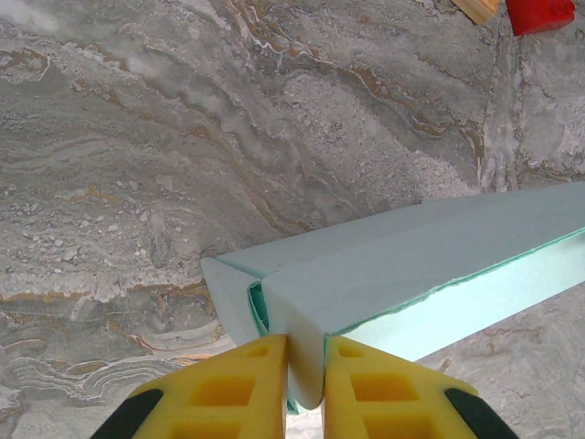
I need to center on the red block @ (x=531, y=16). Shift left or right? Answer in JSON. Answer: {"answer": "right"}
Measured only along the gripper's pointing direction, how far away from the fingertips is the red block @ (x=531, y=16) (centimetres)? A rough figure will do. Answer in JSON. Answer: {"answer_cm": 27}
